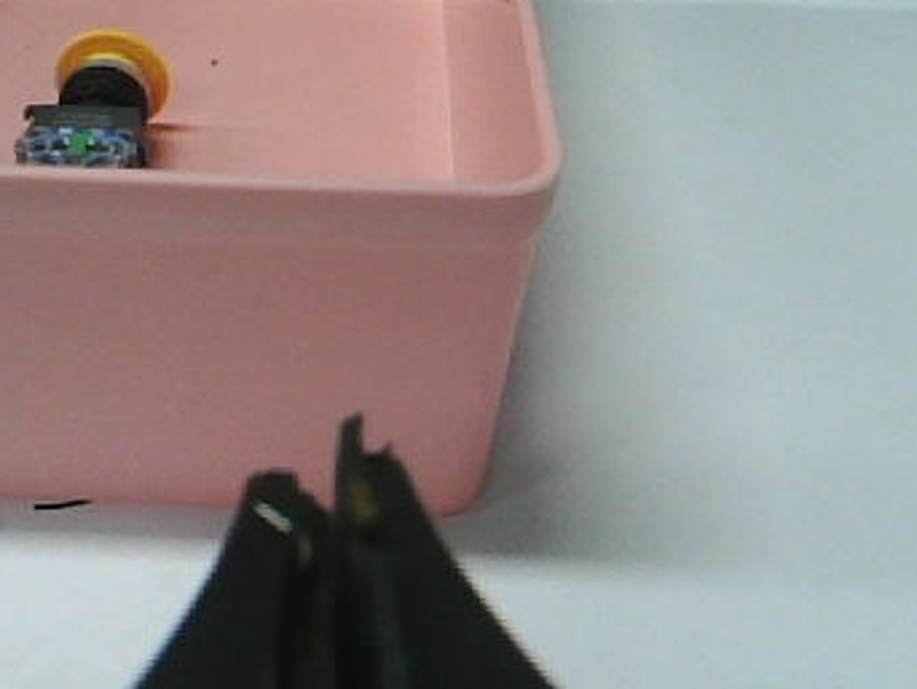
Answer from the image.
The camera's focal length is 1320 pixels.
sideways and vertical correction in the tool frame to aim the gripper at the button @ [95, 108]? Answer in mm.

71 mm left and 45 mm down

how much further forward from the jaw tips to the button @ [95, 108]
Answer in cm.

30.0 cm

